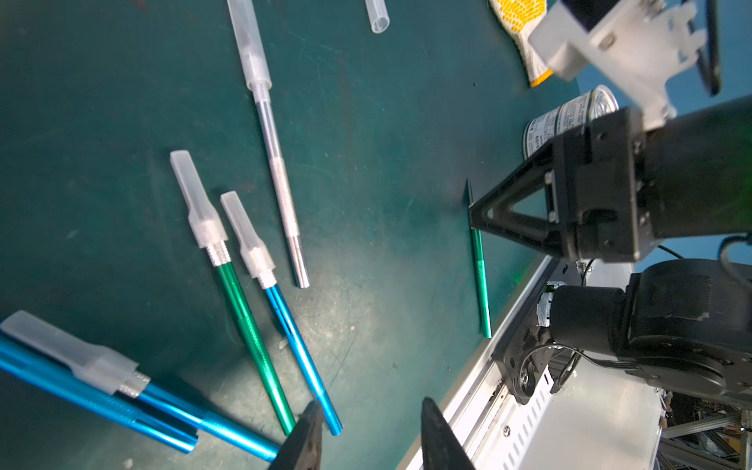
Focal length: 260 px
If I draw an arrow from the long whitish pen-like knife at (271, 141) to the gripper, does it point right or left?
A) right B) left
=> A
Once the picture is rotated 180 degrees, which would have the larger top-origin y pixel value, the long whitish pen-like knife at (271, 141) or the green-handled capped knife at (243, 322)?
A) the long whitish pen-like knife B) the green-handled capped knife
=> A
